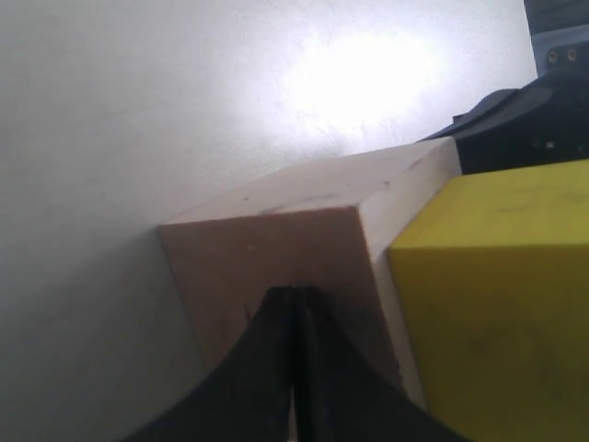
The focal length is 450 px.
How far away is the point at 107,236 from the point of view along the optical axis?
143 mm

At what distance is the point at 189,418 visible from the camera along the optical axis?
0.063m

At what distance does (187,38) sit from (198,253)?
0.087 metres

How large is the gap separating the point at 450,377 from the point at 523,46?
2.305 ft

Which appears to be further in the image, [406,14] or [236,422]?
[406,14]

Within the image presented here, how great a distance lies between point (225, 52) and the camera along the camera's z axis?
193 millimetres

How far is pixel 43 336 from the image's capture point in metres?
0.126

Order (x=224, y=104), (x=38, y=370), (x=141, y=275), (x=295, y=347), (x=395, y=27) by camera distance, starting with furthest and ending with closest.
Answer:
(x=395, y=27), (x=224, y=104), (x=141, y=275), (x=38, y=370), (x=295, y=347)

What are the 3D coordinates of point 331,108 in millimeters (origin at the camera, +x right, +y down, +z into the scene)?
(22, -52, 255)

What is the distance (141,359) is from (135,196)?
0.053 meters

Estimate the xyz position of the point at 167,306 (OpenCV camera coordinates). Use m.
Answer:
(-0.043, 0.037, 0.158)

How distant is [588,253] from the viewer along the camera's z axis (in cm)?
9.0

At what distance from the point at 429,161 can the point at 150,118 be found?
0.315 ft

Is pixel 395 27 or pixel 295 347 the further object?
pixel 395 27

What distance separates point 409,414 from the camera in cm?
6.5

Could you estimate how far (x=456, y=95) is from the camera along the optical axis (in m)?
0.425

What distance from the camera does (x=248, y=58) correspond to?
20.4 centimetres

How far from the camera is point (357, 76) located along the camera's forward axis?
0.281m

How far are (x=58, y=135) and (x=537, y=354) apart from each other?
14.0 cm

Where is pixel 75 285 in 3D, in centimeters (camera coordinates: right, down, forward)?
(-6.4, 2.5, 13.4)

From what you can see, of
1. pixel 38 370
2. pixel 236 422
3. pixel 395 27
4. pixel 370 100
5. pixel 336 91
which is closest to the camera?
pixel 236 422

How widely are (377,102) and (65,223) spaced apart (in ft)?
0.714

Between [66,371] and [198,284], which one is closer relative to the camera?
[66,371]
